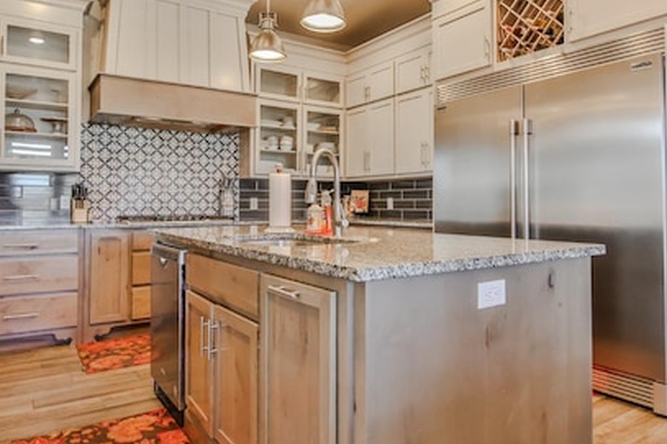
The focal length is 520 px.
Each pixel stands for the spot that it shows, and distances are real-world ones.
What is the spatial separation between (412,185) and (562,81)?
2.39 m

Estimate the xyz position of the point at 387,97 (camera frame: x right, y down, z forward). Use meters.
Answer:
(0.51, -1.17, 4.83)

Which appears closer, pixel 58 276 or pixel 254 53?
pixel 254 53

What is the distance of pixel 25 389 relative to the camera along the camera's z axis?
9.91 feet

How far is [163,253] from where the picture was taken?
257cm

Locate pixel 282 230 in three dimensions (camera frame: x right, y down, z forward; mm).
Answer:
(-240, 34, 2530)

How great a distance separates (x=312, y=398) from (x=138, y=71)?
3.42 meters

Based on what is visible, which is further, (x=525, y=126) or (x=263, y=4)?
(x=263, y=4)

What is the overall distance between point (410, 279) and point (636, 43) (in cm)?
210

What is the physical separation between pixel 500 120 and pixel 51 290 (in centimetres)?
326

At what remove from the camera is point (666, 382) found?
2507 millimetres

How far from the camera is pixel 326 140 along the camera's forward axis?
17.5 ft

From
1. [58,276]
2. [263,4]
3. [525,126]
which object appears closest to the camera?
[525,126]

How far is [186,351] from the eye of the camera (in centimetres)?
232

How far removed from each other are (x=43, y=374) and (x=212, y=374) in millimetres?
1819

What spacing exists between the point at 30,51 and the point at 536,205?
3757 mm

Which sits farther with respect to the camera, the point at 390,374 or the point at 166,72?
the point at 166,72

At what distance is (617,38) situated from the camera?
2.64m

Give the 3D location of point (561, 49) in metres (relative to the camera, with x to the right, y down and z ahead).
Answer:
(1.30, -0.99, 2.90)

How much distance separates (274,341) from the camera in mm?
1577

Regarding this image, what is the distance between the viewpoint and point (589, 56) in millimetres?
2776

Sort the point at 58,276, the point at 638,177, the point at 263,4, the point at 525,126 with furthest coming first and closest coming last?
the point at 263,4
the point at 58,276
the point at 525,126
the point at 638,177

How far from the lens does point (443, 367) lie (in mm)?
1406
